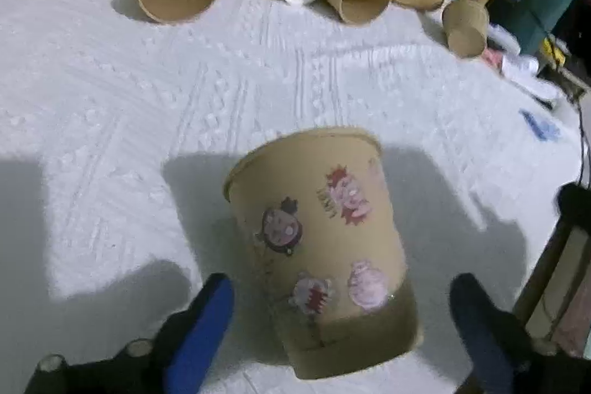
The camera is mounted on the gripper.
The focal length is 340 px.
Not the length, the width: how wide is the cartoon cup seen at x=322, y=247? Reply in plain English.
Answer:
5.6 centimeters
